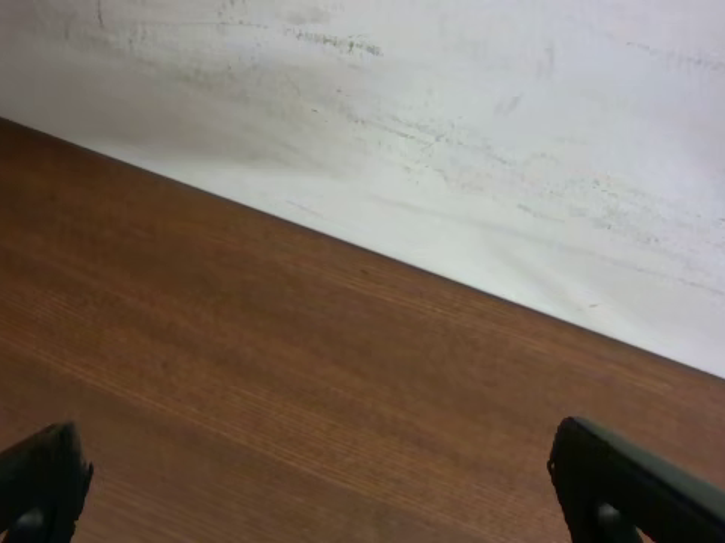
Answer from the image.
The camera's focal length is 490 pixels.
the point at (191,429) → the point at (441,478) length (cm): 15.6
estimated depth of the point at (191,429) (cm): 29.1
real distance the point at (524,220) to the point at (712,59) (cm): 10.7
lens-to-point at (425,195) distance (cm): 27.9
